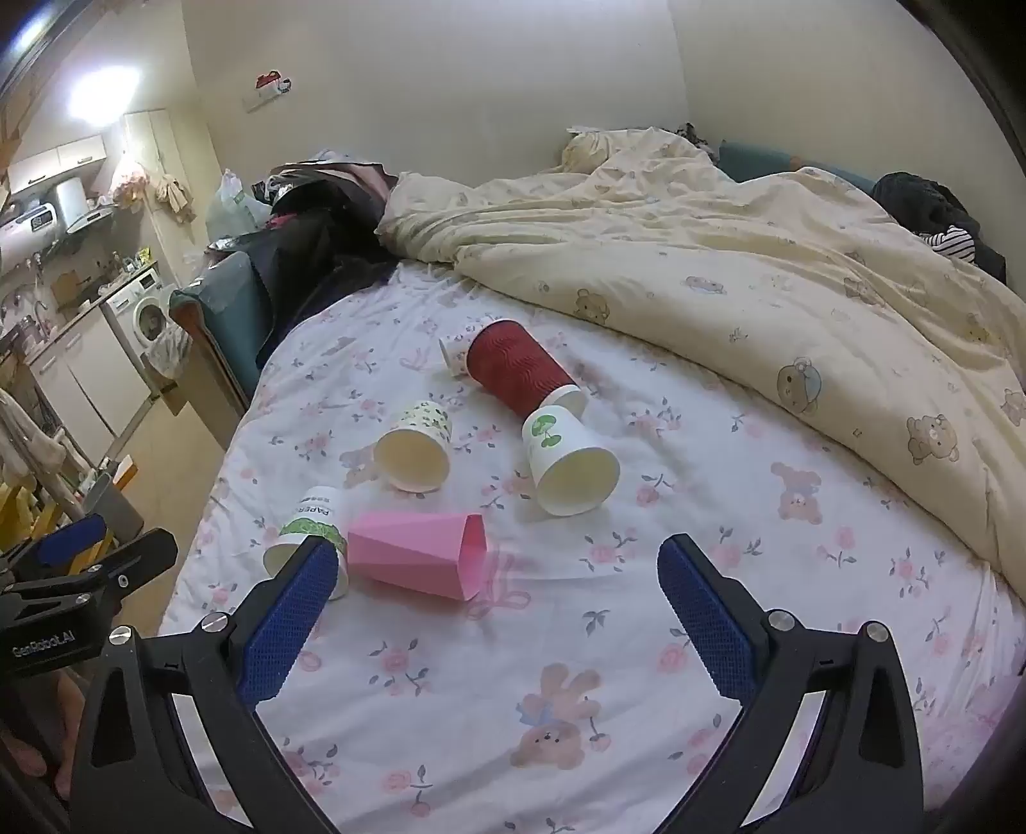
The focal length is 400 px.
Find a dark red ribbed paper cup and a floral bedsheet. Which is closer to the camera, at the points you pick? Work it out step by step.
Dark red ribbed paper cup: at (511, 366), depth ≈ 40.1 cm
Floral bedsheet: at (557, 702), depth ≈ 20.3 cm
Compare the depths: 20.3 < 40.1
Closer to the camera: floral bedsheet
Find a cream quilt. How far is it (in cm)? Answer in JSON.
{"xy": [789, 285], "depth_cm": 39.1}
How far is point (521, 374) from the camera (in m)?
0.393
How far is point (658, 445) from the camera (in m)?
0.343
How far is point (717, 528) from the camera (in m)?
0.268
